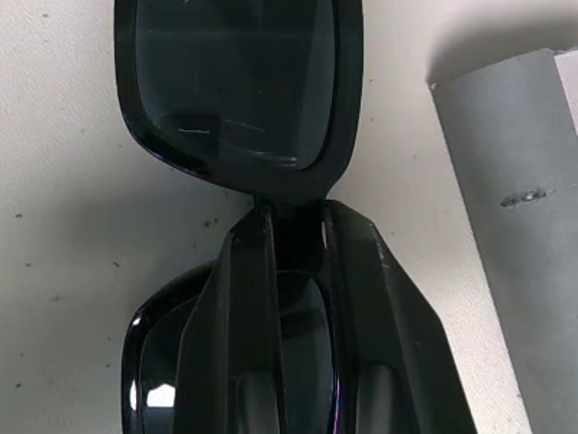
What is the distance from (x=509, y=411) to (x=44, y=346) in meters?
0.134

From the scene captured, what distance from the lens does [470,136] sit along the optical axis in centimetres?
16.2

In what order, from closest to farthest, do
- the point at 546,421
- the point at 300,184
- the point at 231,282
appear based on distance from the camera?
the point at 231,282 < the point at 300,184 < the point at 546,421

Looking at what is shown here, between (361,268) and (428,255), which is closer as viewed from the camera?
(361,268)

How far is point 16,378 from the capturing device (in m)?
0.139

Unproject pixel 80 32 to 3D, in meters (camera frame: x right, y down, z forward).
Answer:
(-0.055, -0.048, 0.145)

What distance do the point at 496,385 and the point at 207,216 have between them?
0.099 metres

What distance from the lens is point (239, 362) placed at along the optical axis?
0.279 feet

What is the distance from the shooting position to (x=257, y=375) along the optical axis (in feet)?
0.274

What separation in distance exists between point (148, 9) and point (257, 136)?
0.122 feet

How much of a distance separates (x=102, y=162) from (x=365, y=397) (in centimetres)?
9.5

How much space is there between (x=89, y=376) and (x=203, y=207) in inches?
2.06

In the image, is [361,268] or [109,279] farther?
[109,279]

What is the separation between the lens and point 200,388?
8.2cm

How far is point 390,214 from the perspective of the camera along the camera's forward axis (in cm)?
16.6

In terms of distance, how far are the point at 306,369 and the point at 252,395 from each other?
0.047 m

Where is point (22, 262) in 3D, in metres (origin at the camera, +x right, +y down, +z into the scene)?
(-0.067, 0.012, 0.140)

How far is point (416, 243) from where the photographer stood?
168 millimetres

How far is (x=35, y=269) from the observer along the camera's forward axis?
0.141 meters

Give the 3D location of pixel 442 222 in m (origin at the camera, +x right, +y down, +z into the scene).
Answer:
(0.045, 0.001, 0.170)

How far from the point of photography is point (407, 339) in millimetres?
88

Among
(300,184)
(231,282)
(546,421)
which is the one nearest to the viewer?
(231,282)

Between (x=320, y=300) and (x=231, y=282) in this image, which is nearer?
(x=231, y=282)
